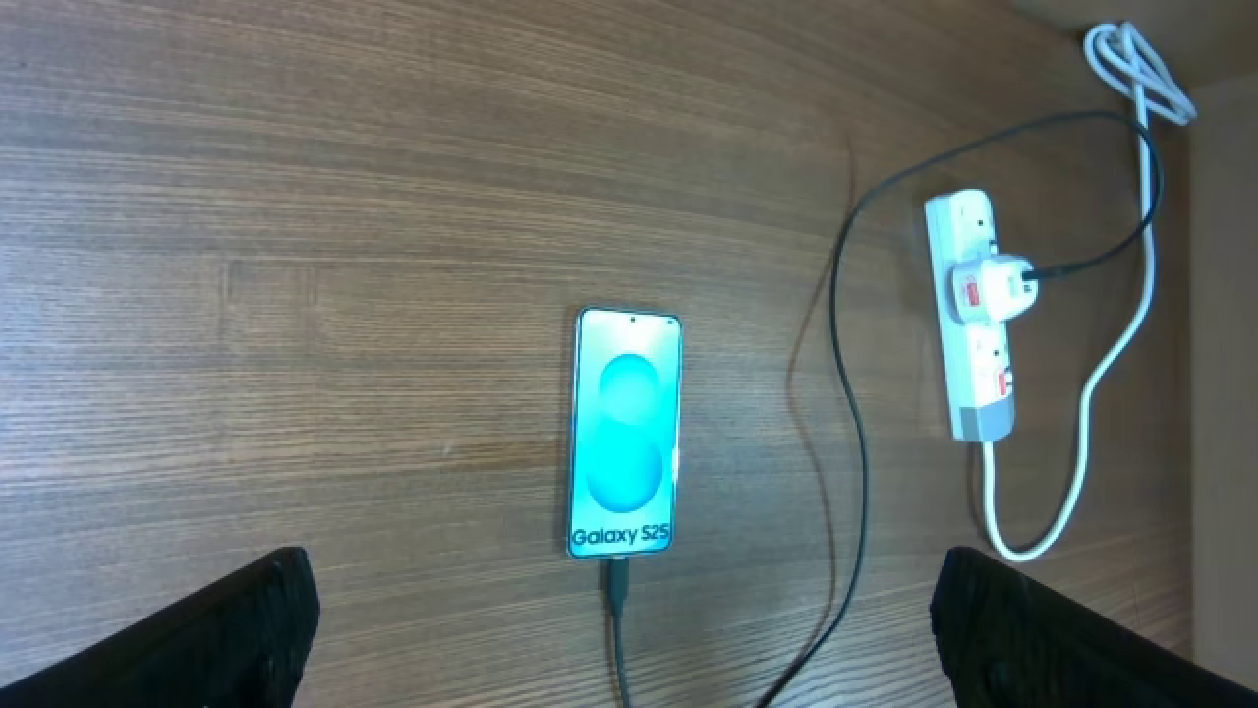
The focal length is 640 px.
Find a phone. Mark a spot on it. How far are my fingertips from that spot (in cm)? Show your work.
Where the fingertips would meet: at (624, 581), depth ≈ 9.5 cm
Phone: at (626, 360), depth ≈ 38.2 cm
Ahead = object depth - fingertip depth = 38.2 - 9.5 = 28.7 cm
Right of the fingertips ≈ -0.2 cm
Down from the fingertips ≈ -3.1 cm
Total distance = sqrt(ahead^2 + right^2 + down^2) = sqrt(28.7^2 + (-0.2)^2 + (-3.1)^2) = 28.9 cm
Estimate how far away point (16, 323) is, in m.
0.261
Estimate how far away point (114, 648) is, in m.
0.062
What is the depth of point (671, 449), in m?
0.396
